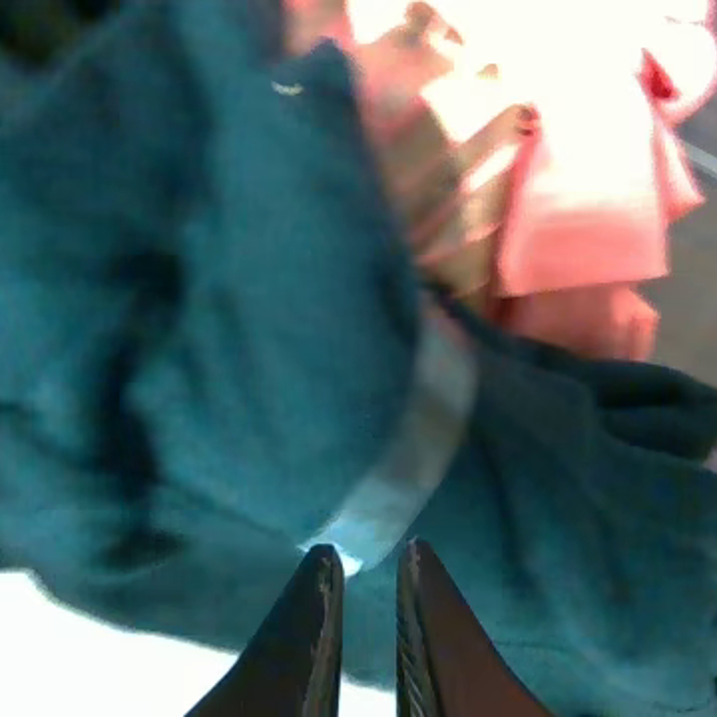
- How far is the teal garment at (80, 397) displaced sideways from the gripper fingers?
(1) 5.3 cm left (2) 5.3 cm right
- 1
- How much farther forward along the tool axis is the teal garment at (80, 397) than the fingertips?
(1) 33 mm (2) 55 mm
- 1
